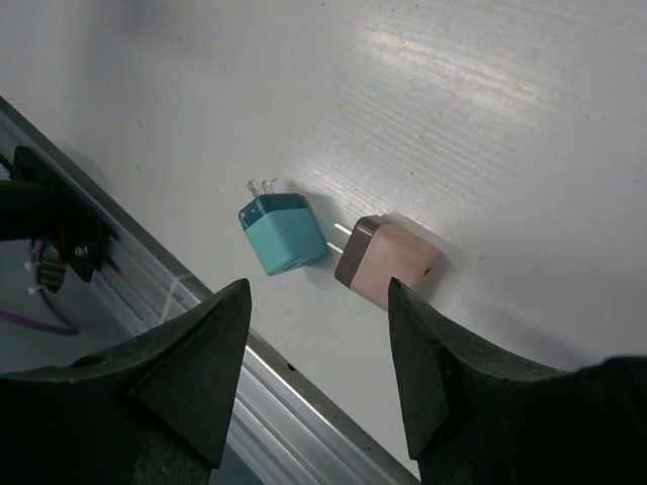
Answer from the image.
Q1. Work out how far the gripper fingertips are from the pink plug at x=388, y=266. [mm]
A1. 67 mm from the fingertips.

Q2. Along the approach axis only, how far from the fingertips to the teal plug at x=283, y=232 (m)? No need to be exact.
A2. The teal plug at x=283, y=232 is 0.07 m ahead.

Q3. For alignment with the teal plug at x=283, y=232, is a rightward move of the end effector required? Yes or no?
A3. no

